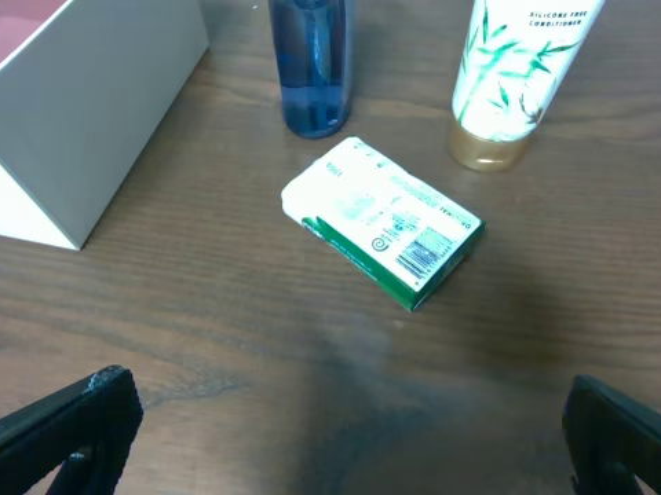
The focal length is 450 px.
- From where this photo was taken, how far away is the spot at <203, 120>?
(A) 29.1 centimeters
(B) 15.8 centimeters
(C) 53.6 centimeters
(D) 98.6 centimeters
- (A)
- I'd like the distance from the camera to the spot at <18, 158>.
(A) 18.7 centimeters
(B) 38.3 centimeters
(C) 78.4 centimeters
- (A)
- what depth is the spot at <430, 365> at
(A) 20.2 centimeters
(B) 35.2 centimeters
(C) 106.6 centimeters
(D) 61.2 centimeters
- (A)
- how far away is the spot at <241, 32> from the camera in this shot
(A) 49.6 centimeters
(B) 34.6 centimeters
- (B)
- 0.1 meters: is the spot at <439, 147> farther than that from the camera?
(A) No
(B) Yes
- (B)
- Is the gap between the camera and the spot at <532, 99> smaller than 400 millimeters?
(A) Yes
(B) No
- (A)
